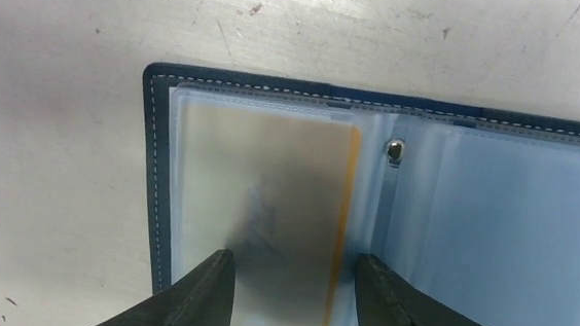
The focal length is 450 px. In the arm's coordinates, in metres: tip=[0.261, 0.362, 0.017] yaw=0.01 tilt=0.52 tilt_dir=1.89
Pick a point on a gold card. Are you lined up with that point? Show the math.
Gold card: at (267, 163)
Going straight down, the gripper lands at: (294, 256)
Error right in the picture ≈ -0.009 m
Error up in the picture ≈ 0.032 m
Picture right, in the arm's axes = (cos(yaw), sin(yaw)) = (cos(0.01), sin(0.01)) = (1.000, 0.010)
Picture up, in the arm's axes = (-sin(yaw), cos(yaw)) = (-0.010, 1.000)
Move = error right × picture right + error up × picture up = -0.009 × (1.000, 0.010) + 0.032 × (-0.010, 1.000) = (-0.009, 0.032) m
Target = tip + move = (0.261, 0.362) + (-0.009, 0.032) = (0.252, 0.394) m
Length of the move = √((-0.009)² + 0.032²) = 0.033 m
Lined up (within 0.02 m)? 0.033 ≥ 0.02, so no
